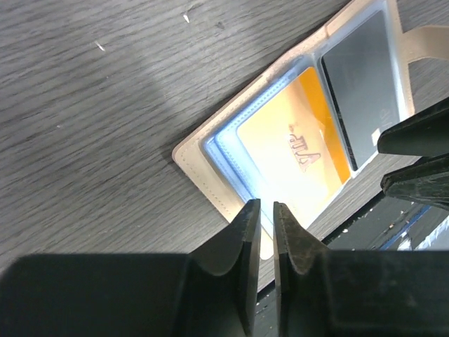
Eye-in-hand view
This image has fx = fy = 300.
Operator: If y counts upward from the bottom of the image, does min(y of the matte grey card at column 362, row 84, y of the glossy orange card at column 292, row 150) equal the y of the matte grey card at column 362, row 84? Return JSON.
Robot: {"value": "no"}
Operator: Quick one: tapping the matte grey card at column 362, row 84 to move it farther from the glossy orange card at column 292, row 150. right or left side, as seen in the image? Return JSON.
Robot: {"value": "left"}
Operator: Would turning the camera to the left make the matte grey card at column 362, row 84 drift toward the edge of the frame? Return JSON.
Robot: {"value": "yes"}
